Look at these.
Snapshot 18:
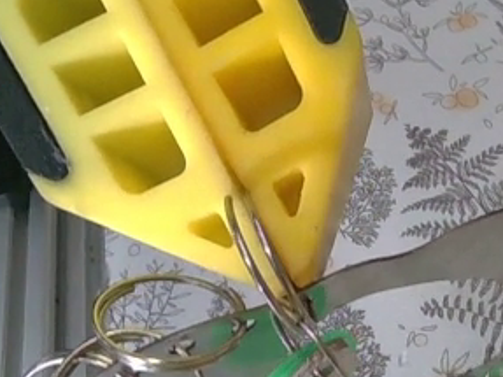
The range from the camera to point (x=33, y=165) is 100 mm.
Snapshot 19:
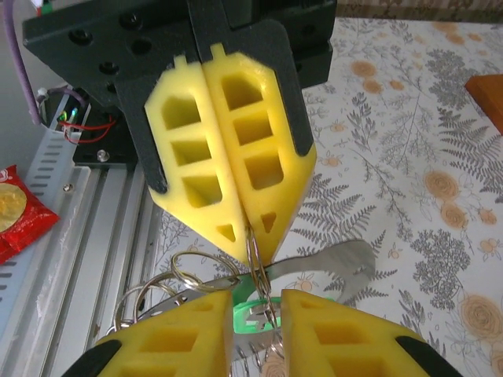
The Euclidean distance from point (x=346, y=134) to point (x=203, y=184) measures 336 mm.
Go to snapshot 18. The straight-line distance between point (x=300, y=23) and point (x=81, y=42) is 30 mm.
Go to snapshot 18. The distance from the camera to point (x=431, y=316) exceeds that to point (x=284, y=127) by 196 mm.
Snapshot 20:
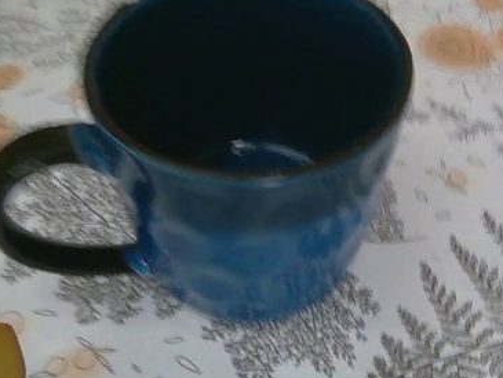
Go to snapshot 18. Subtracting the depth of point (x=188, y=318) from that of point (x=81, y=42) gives -215 mm.
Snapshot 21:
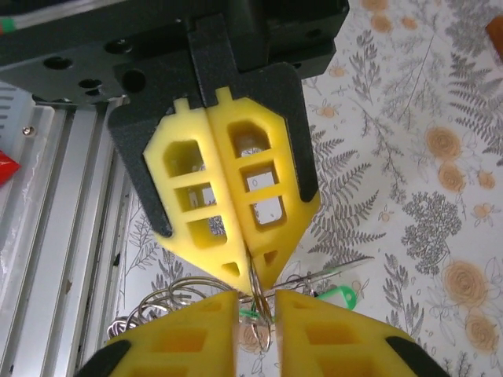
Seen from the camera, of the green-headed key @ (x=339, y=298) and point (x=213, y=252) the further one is the green-headed key @ (x=339, y=298).
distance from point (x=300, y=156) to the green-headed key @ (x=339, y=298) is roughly 215 mm
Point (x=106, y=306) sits 250 mm from the camera.
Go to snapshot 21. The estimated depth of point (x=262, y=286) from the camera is 98 mm.
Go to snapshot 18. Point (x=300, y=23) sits 95 mm from the camera.
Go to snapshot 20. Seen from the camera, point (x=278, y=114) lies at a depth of 202 mm.
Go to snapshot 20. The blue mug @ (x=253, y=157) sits 217 mm from the camera.
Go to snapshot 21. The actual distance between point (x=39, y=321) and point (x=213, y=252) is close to 231 mm.
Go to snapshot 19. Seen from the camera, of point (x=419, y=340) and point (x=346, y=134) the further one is point (x=346, y=134).
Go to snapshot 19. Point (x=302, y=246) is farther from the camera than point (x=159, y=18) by 220 mm.
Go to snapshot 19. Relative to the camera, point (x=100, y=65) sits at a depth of 103 mm.
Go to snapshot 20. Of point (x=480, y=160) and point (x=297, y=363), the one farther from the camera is point (x=480, y=160).
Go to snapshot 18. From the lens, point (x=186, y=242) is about 100 mm away.
